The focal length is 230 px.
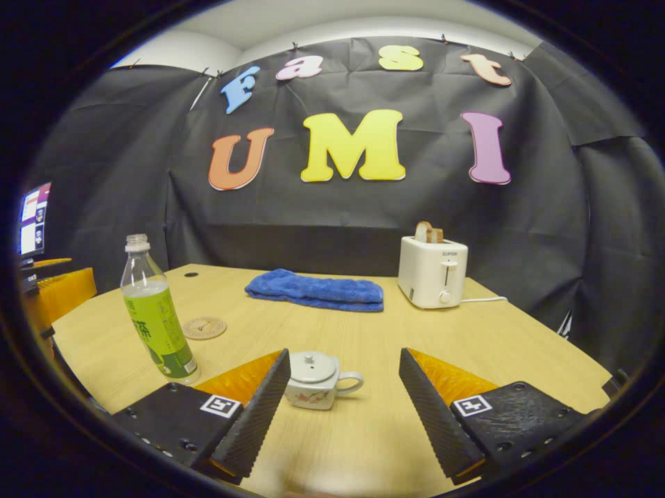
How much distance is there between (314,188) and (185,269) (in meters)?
0.613

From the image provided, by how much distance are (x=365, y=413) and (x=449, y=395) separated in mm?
156

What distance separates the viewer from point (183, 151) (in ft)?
2.793

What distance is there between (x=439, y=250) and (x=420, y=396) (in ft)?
1.274

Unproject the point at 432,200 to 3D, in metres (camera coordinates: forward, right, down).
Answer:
(0.621, 0.305, -0.172)

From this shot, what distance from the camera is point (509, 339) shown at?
0.265 metres

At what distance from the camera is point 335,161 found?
702 millimetres

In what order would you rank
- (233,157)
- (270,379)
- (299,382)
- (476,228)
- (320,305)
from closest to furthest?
(270,379)
(299,382)
(320,305)
(476,228)
(233,157)

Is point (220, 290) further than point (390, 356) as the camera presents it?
Yes

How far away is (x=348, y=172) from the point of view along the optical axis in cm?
69.2

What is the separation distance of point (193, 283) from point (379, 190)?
0.668 m

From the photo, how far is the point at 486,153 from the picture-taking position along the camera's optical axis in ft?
1.704

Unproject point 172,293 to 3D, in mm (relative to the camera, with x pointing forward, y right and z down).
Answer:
(484, -445, 133)

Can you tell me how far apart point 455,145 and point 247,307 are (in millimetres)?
796

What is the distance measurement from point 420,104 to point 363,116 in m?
0.226

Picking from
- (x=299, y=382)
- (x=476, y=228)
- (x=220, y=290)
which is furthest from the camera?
(x=476, y=228)

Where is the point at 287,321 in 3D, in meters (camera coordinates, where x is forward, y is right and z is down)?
(0.399, -0.088, 0.157)

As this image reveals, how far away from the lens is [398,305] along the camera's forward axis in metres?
0.476

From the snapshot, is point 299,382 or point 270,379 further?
point 299,382

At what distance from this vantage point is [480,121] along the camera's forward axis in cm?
49.8

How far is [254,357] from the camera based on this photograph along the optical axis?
0.271 m

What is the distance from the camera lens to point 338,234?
70.1 cm

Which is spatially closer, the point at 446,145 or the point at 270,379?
the point at 270,379
